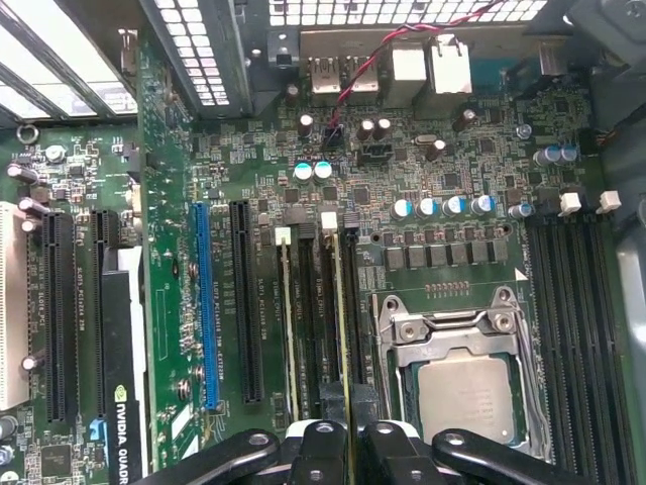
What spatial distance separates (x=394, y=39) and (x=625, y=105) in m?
0.116

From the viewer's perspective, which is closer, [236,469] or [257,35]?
[236,469]

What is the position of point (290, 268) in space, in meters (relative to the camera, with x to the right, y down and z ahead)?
(-0.015, 0.009, 0.190)

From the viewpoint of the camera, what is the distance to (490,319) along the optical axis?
18.9 centimetres

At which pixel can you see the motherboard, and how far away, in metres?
(454, 172), 0.199 metres

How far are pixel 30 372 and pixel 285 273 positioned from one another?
0.391ft

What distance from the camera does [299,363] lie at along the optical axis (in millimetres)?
181

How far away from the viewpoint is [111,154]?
0.614 feet

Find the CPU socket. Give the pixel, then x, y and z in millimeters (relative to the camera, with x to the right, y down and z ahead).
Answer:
(464, 389), at (66, 65, 182)

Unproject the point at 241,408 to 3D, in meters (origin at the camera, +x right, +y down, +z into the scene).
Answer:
(-0.036, 0.073, 0.181)

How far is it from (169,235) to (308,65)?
10.5cm

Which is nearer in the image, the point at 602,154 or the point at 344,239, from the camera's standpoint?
the point at 344,239

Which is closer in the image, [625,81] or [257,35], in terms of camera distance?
[257,35]

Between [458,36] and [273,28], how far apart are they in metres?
0.080

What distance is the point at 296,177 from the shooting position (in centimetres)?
18.8

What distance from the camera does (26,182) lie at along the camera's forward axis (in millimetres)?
179

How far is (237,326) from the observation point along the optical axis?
17.6 cm

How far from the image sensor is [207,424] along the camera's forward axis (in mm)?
171

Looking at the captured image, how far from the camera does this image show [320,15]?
0.155 m
